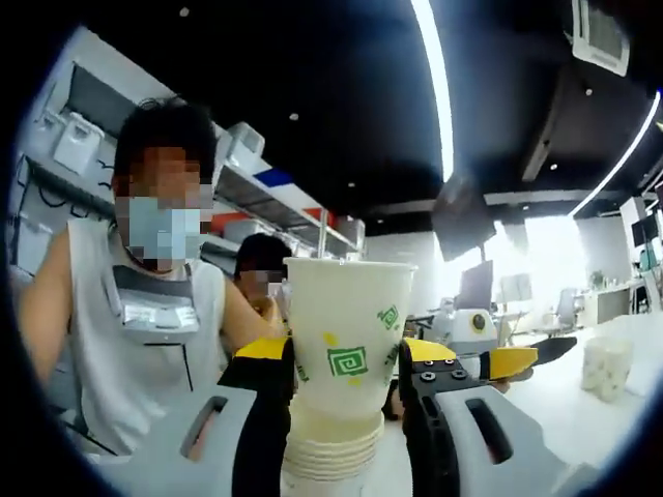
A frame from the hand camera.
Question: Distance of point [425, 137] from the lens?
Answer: 2.44 meters

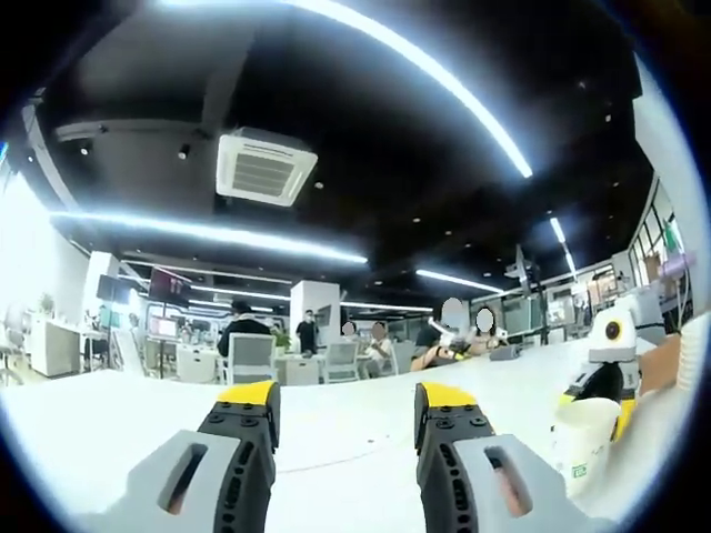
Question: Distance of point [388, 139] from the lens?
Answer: 2.07 meters

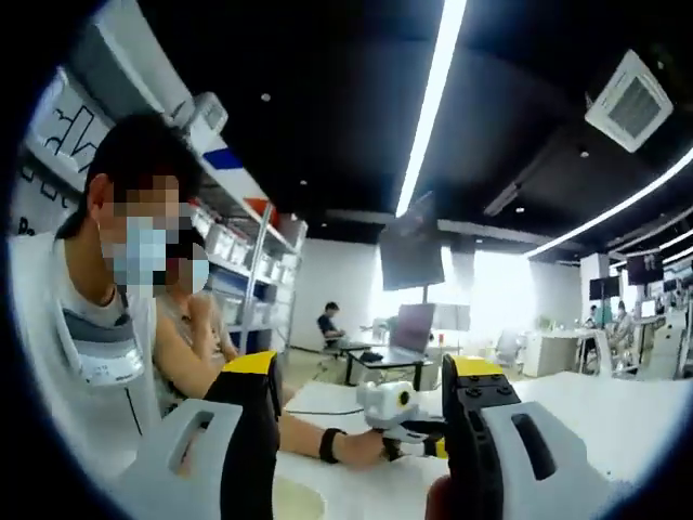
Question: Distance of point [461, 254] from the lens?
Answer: 5.02 meters

